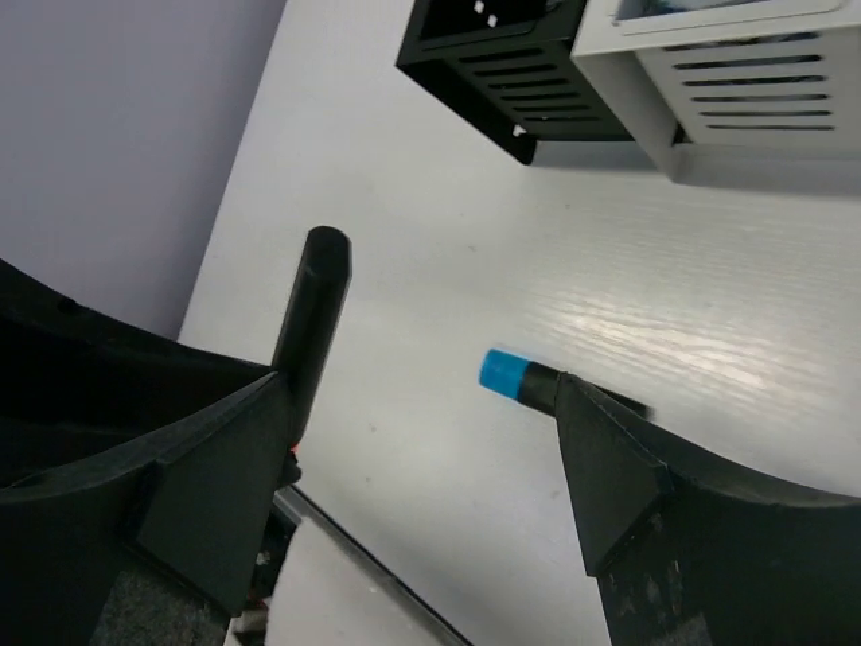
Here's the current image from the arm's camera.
Lining my fingers up with the white organiser at (x=760, y=77) takes a sideways move of 123 millimetres right.
The arm's lateral step to align the jaws with the glossy blue cap is 43 millimetres right.
Moving straight along its axis, the tool tip reaches the level of the glossy blue cap after 106 millimetres.
